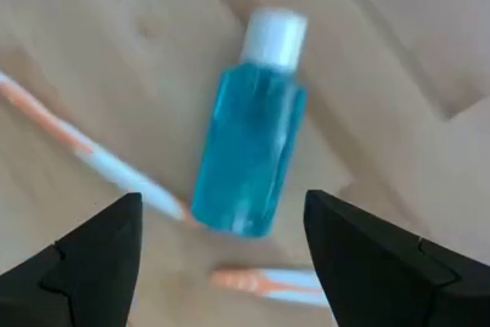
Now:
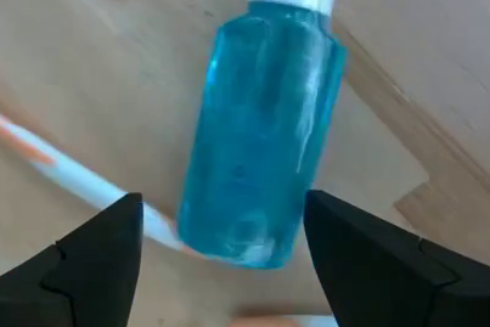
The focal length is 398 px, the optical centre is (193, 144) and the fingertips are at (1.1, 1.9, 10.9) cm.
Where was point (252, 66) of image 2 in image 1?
[247, 100]
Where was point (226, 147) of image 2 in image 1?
[226, 153]
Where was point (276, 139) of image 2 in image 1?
[261, 151]
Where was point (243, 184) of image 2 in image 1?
[237, 180]
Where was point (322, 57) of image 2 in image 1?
[291, 98]
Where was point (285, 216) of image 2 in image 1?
[266, 203]
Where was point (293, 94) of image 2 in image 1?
[273, 122]
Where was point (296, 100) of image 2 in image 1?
[274, 126]
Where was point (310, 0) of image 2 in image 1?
[283, 61]
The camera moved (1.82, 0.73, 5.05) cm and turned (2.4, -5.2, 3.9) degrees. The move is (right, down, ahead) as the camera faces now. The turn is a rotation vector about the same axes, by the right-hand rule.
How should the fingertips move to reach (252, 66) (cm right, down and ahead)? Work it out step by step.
Match in image 1: (247, 100)
Lens distortion: small
With the camera's turn undone = (247, 100) rotated by (-2.4, 5.2, -3.9) degrees = (281, 111)
Parallax in y = 111 - 66 = 45 px
Pixels from centre = 111 - 144 = -33 px
Depth = (focal length * move down - pixels from centre * move ahead) / parallax = (398 * 0.73 - (-33) * 5.05) / 45 = (290.54 - (-166.65)) / 45 = 457.19 / 45 = 10.2 cm
Right of the camera = (x - centre x) * depth / focal length = (252 - 193) * 10.2 / 398 = 1.5 cm
Down from the camera = (y - centre y) * depth / focal length = (66 - 144) * 10.2 / 398 = -2.0 cm
From the fingertips = (right, down, depth) - fingertips = (1.5, -2.0, 10.2) - (1.1, 1.9, 10.9) = (0.4, -3.9, -0.7) cm
If I closed now, would that point be between the fingertips? no
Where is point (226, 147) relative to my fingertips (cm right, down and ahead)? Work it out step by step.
Match in image 1: (226, 153)
Lens distortion: small
With the camera's turn undone = (226, 153) rotated by (-2.4, 5.2, -3.9) degrees = (264, 166)
Parallax in x = 264 - 226 = 38 px
Pixels from centre = 264 - 193 = 71 px
Depth = (focal length * move right - pixels from centre * move ahead) / parallax = (398 * 1.82 - 71 * 5.05) / 38 = (724.36 - 358.55) / 38 = 365.81 / 38 = 9.6 cm
Right of the camera = (x - centre x) * depth / focal length = (226 - 193) * 9.6 / 398 = 0.8 cm
Down from the camera = (y - centre y) * depth / focal length = (147 - 144) * 9.6 / 398 = 0.1 cm
From the fingertips = (right, down, depth) - fingertips = (0.8, 0.1, 9.6) - (1.1, 1.9, 10.9) = (-0.3, -1.8, -1.3) cm
If I closed now, would that point be between the fingertips? no
